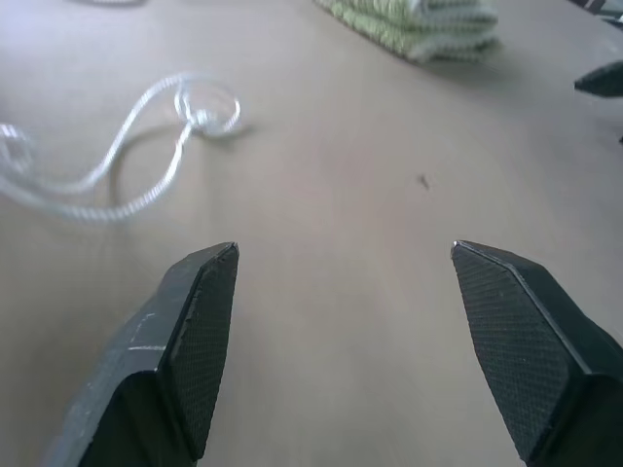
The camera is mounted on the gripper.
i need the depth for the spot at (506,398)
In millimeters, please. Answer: 78 millimeters
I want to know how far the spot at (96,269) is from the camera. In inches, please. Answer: 6.3 inches
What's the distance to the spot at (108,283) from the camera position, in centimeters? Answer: 15.7 centimeters
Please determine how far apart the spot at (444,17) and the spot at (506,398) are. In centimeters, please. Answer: 31.3 centimeters
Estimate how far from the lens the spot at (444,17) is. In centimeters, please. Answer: 30.4 centimeters
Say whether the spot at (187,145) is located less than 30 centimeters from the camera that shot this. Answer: Yes
